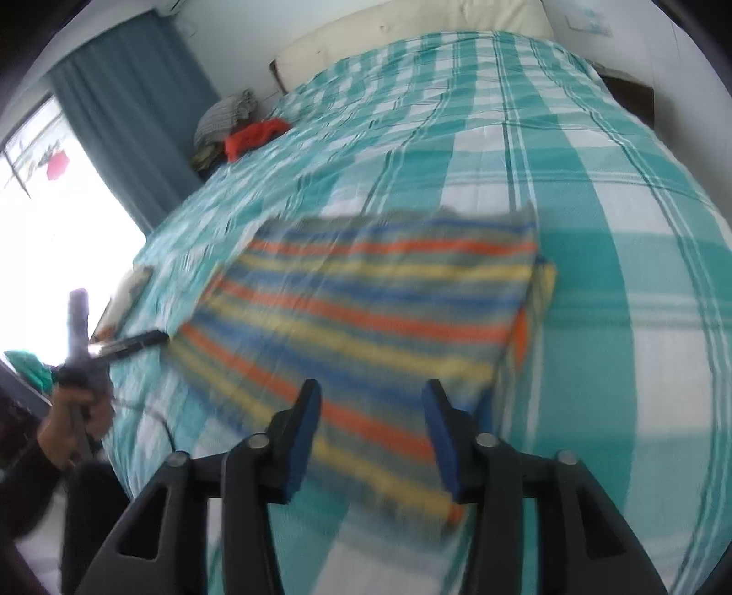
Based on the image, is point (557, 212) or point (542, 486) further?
point (557, 212)

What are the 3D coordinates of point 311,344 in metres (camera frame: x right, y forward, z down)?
(-0.047, 0.230, 0.025)

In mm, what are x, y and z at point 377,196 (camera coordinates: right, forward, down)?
(11, 324, -144)

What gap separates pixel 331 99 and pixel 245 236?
3.639 feet

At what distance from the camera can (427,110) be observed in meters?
0.540

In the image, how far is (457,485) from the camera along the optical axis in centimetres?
6.4

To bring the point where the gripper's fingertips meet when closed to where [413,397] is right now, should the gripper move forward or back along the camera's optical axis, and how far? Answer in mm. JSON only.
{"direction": "forward", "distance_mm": 41}

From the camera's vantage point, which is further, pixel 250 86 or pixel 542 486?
pixel 250 86

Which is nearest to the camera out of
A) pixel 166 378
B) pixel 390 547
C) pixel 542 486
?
pixel 542 486

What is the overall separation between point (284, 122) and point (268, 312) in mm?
1269

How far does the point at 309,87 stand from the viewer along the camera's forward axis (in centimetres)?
123.0

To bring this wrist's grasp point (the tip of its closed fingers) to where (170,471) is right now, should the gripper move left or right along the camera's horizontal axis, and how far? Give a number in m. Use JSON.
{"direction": "left", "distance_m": 0.058}

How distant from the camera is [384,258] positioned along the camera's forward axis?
0.251 m

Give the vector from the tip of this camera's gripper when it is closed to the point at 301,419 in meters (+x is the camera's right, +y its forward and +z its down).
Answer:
(-0.024, -0.039, 0.000)

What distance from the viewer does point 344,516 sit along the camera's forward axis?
0.142 metres

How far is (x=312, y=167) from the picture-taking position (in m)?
0.487

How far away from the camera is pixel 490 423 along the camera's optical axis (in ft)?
0.474

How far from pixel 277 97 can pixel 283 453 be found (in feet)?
7.844

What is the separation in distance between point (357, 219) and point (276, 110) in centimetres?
174.0

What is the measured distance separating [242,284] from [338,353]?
196 mm

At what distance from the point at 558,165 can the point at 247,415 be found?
0.405m

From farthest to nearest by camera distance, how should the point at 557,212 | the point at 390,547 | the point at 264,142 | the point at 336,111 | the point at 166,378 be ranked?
the point at 264,142 > the point at 336,111 > the point at 166,378 > the point at 557,212 > the point at 390,547

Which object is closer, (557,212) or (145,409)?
(557,212)

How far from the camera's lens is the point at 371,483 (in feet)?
0.486

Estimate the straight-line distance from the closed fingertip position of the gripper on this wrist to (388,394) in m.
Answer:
0.052

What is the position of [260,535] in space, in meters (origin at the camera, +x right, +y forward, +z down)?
(-0.023, 0.043, 0.047)

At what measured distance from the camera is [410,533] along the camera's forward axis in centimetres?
12.3
